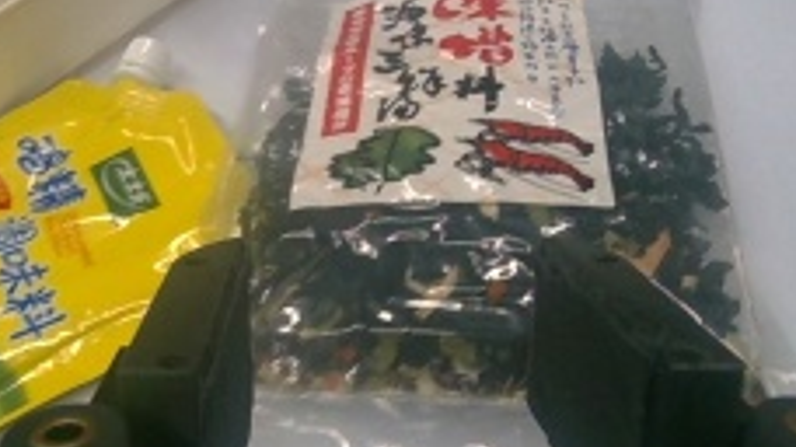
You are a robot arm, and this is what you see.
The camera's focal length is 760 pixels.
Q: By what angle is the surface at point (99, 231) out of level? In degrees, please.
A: 11 degrees
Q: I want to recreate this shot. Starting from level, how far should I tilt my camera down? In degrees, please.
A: 52 degrees
